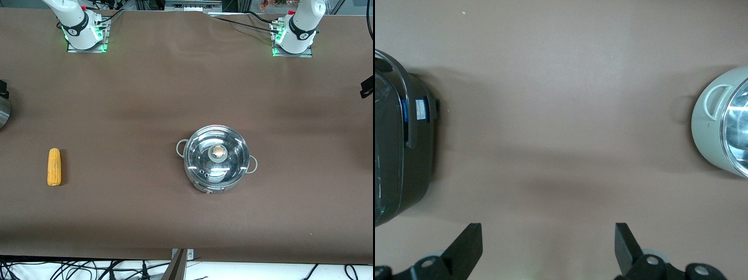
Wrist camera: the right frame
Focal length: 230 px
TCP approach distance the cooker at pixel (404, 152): 300 mm
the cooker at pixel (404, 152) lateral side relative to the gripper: Left
